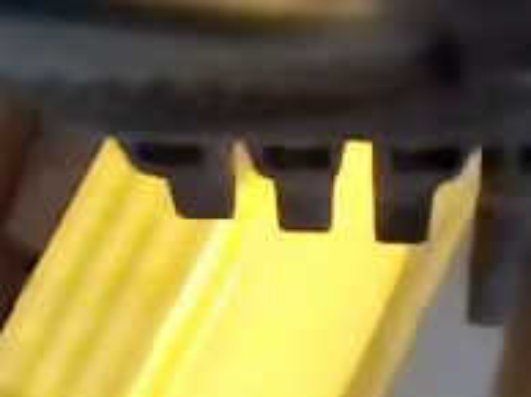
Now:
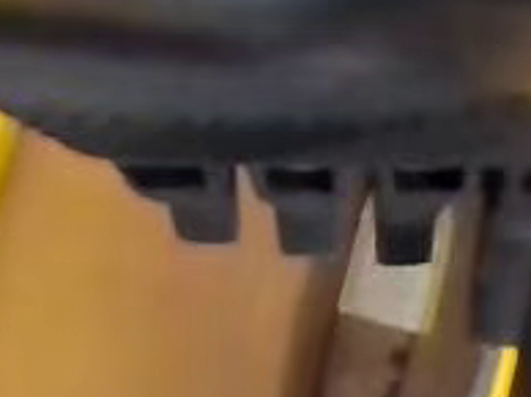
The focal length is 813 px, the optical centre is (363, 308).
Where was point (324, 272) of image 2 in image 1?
hidden
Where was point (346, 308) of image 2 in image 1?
hidden
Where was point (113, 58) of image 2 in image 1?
on the gripper
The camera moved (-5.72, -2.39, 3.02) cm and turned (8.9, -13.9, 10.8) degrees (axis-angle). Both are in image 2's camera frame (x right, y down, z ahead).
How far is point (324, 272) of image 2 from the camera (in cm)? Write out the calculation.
Match in image 1: hidden, so can't triangulate
Estimated depth ≈ 46.6 cm
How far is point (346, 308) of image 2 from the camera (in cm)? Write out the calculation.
Match in image 1: hidden, so can't triangulate
Estimated depth ≈ 47.9 cm
